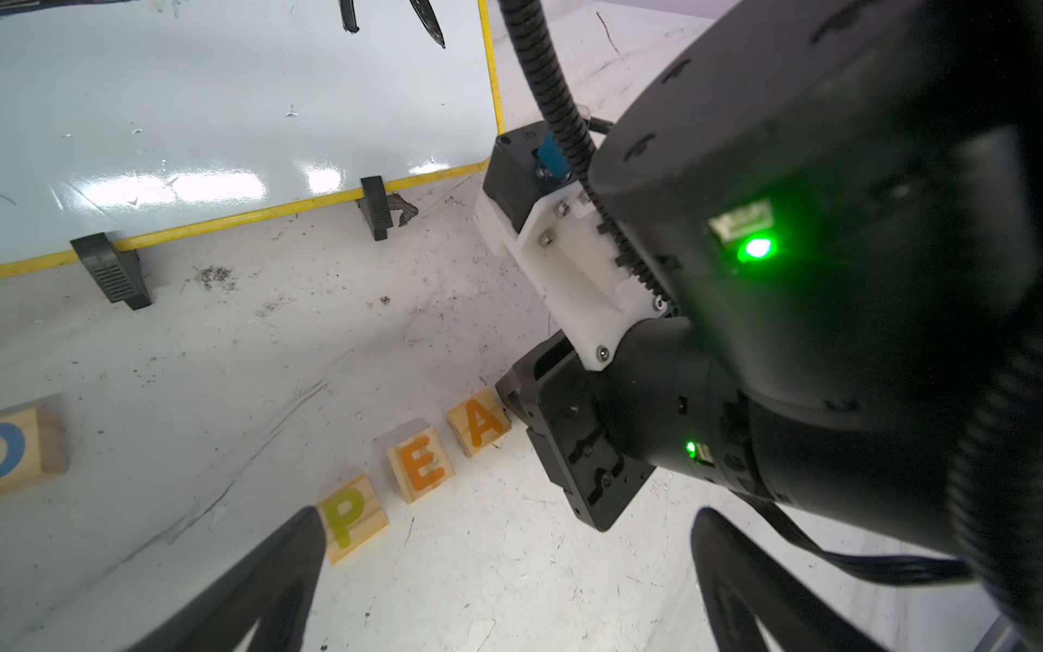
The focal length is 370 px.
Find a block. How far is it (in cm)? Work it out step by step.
Location: (353, 514)
Endpoints: (331, 494), (364, 543)
Span in pixels = √((364 − 331)² + (543 − 494)²) = 59 px
Actual span ≈ 2.9 cm
Distance from the camera = focal length × actual span ÷ span in pixels = 370 × 2.9 ÷ 59 = 18.2 cm
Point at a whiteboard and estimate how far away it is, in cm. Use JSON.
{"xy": [179, 112], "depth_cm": 19.1}
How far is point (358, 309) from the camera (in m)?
0.242
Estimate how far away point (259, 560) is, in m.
0.075
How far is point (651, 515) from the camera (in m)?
0.251
